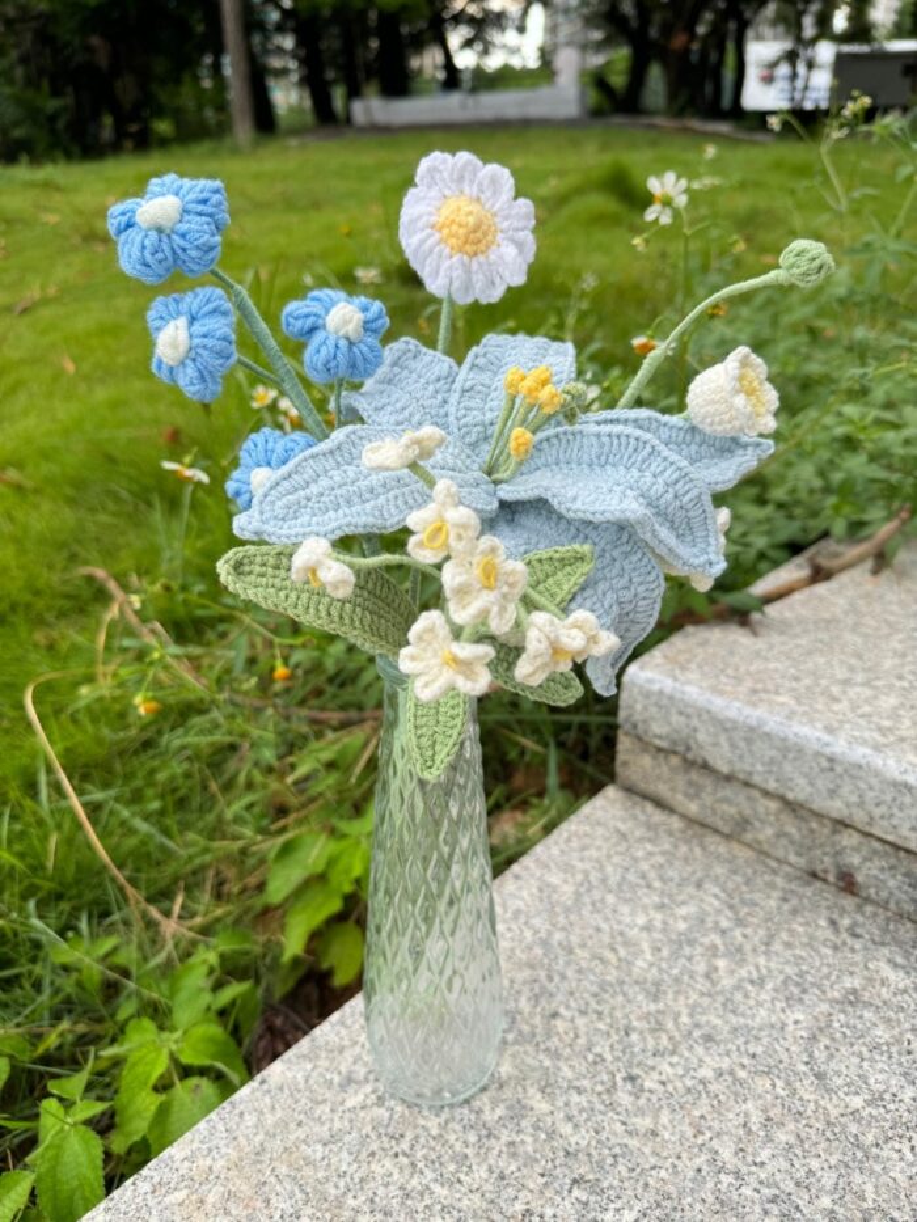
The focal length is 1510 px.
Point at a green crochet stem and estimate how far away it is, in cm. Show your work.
Location: (689, 322)
Opposite edges: (618, 401), (781, 267)
Span in pixels = sqrt((781 - 618)**2 + (401 - 267)**2) = 211 px
Real span ~ 8.8 cm
Distance = focal length * real span / span in pixels = 1510 * 8.8 / 211 = 63.0 cm
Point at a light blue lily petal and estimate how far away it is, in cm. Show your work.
Location: (351, 490)
Opposite edges: (233, 519), (480, 472)
Span in pixels = sqrt((480 - 233)**2 + (519 - 472)**2) = 251 px
Real span ~ 10.2 cm
Distance = focal length * real span / span in pixels = 1510 * 10.2 / 251 = 61.4 cm
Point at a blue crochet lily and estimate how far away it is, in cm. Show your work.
Location: (544, 497)
Opposite edges: (280, 469), (713, 512)
Span in pixels = sqrt((713 - 280)**2 + (512 - 469)**2) = 435 px
Real span ~ 18.1 cm
Distance = focal length * real span / span in pixels = 1510 * 18.1 / 435 = 62.8 cm
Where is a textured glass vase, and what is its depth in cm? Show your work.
Location: (430, 924)
Opposite edges: (402, 680), (438, 1104)
Span in pixels = sqrt((438 - 402)**2 + (1104 - 680)**2) = 426 px
Real span ~ 21.3 cm
Distance = focal length * real span / span in pixels = 1510 * 21.3 / 426 = 75.5 cm
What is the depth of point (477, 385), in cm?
67.2
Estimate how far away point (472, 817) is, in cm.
73.8
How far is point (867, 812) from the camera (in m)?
0.918
